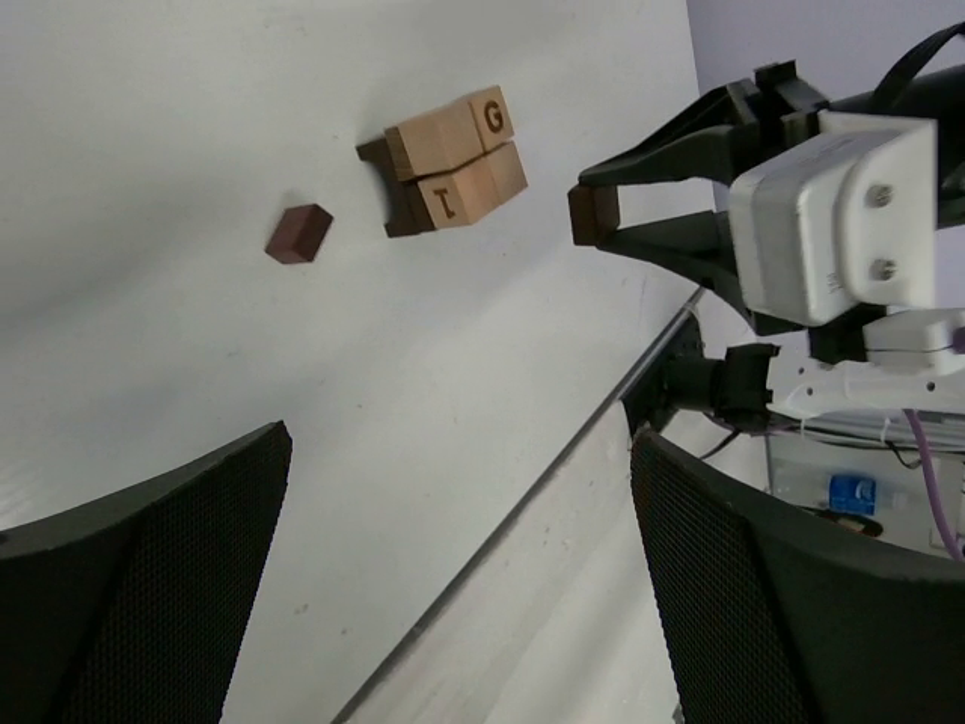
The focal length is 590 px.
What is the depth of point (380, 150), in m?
0.35
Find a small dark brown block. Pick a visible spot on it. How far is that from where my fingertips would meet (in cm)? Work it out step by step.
Where the fingertips would meet: at (456, 436), depth: about 14.9 cm
Small dark brown block: at (299, 233), depth: about 30.4 cm
Ahead = object depth - fingertip depth = 30.4 - 14.9 = 15.5 cm
Right of the fingertips: about -8.8 cm
Down from the fingertips: about -8.6 cm
Total distance = sqrt(ahead^2 + right^2 + down^2) = sqrt(15.5^2 + (-8.8)^2 + (-8.6)^2) = 19.8 cm
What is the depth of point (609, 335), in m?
0.60
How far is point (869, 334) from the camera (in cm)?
15.6
